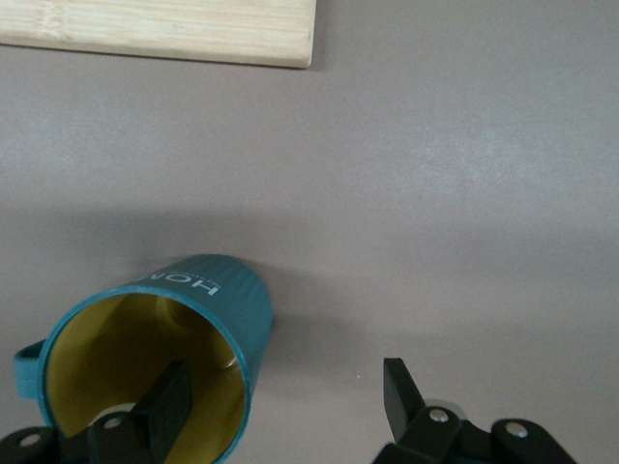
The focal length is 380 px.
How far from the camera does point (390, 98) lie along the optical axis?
22.0cm

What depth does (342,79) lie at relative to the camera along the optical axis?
219mm

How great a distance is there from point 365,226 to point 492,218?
0.078m

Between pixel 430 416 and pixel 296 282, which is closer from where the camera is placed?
pixel 430 416

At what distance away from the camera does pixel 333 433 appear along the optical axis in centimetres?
24.2

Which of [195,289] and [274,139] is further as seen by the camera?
[274,139]

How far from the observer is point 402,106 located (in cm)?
22.1

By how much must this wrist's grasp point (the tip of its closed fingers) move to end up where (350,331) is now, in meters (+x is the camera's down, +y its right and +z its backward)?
(0.001, 0.035, -0.071)

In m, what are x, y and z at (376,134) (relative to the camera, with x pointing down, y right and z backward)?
(-0.059, 0.039, -0.223)

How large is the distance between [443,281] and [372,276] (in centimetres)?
4.4

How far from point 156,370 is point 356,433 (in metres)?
0.132

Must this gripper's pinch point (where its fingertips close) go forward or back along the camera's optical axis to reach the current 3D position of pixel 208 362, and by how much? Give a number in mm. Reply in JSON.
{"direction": "forward", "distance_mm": 64}

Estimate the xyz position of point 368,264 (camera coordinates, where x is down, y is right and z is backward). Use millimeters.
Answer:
(19, 34, -231)

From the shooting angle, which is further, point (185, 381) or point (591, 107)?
point (591, 107)

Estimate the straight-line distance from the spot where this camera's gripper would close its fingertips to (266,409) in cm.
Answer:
9.5

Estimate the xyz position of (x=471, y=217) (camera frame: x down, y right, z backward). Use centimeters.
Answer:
(-1.0, 9.7, -22.7)

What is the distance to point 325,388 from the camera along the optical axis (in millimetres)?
239

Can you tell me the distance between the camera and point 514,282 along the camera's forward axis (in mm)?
231

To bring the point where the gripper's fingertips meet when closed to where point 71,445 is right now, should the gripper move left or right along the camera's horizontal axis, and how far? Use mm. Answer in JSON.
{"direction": "left", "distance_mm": 57}

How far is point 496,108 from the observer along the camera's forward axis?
22.1cm

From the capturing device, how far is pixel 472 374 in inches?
9.34

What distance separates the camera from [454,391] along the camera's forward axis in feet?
0.783

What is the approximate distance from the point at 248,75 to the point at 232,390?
0.576 feet

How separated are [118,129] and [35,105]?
5.1 cm

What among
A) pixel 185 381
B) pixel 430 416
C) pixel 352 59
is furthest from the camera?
pixel 352 59

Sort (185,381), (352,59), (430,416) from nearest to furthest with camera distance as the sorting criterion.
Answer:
(430,416) < (185,381) < (352,59)

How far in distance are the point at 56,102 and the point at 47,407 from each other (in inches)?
6.82
